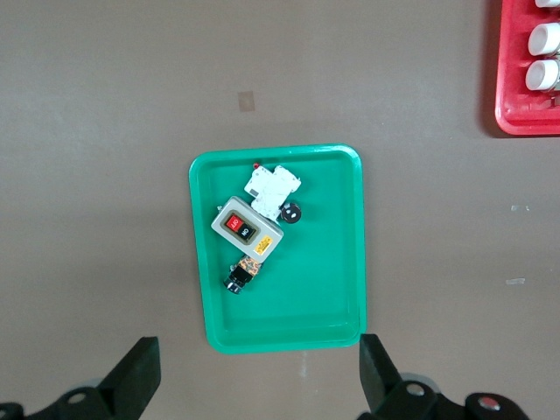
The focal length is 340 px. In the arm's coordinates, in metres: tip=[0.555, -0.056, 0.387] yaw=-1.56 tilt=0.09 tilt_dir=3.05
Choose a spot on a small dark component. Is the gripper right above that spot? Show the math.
Small dark component: pixel (290, 214)
Going straight down, the gripper lands at: (278, 213)
Error right in the image ≈ 0.019 m
Error up in the image ≈ 0.000 m
Image right, in the arm's axes = (cos(yaw), sin(yaw)) = (cos(-1.56), sin(-1.56)) = (0.011, -1.000)
Image up, in the arm's axes = (-sin(yaw), cos(yaw)) = (1.000, 0.011)
Move = error right * image right + error up * image up = 0.019 * (0.011, -1.000) + 0.000 * (1.000, 0.011) = (0.000, -0.019) m
Goal = tip + move = (0.555, -0.056) + (0.000, -0.019) = (0.555, -0.075) m
Distance to move = sqrt(0.000^2 + (-0.019)^2) = 0.019 m
Lined up (within 0.02 m)? 0.019 < 0.02, so yes
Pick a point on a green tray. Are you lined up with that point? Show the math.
Green tray: pixel (304, 302)
Going straight down, the gripper lands at: (278, 213)
Error right in the image ≈ 0.040 m
Error up in the image ≈ -0.160 m
Image right, in the arm's axes = (cos(yaw), sin(yaw)) = (cos(-1.56), sin(-1.56)) = (0.011, -1.000)
Image up, in the arm's axes = (-sin(yaw), cos(yaw)) = (1.000, 0.011)
Move = error right * image right + error up * image up = 0.040 * (0.011, -1.000) + (-0.160) * (1.000, 0.011) = (-0.160, -0.042) m
Goal = tip + move = (0.555, -0.056) + (-0.160, -0.042) = (0.395, -0.098) m
Distance to move = sqrt((-0.160)^2 + (-0.042)^2) = 0.165 m
Lined up (within 0.02 m)? 0.165 >= 0.02, so no
